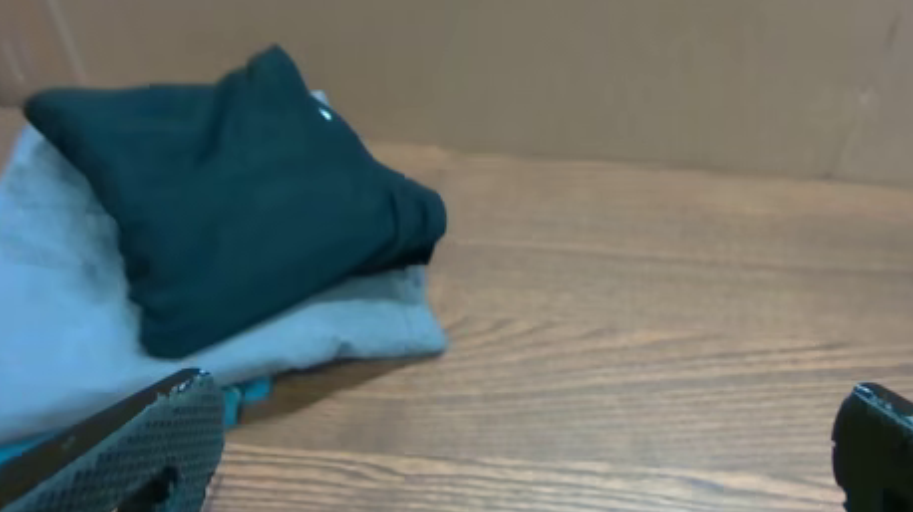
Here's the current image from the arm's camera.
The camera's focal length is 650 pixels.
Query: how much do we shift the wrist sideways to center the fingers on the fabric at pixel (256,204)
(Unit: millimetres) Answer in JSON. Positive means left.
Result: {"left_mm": 169}
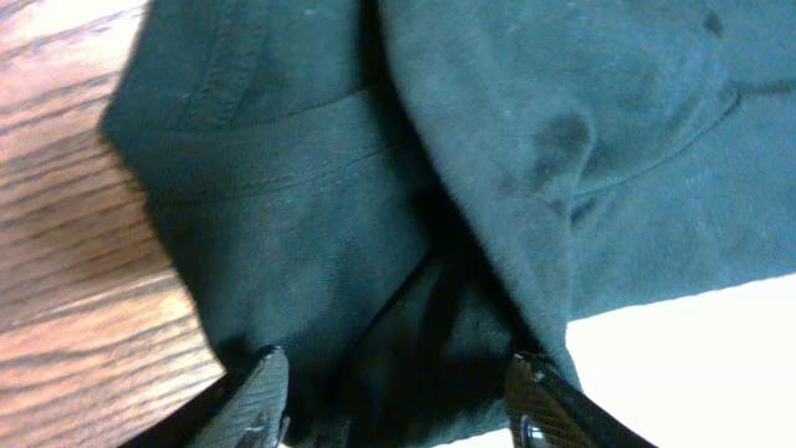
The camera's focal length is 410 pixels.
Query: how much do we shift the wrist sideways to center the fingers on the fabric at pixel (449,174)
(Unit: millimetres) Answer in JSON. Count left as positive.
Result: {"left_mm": -17}
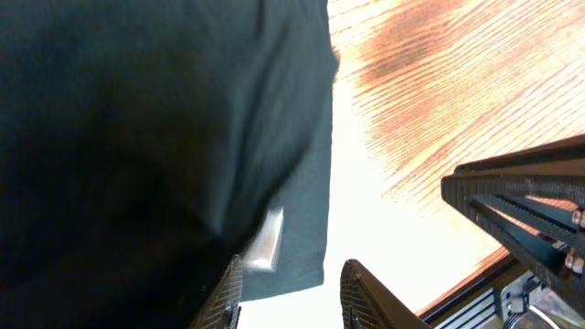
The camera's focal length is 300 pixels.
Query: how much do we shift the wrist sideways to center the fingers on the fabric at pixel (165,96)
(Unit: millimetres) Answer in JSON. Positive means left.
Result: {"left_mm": 71}
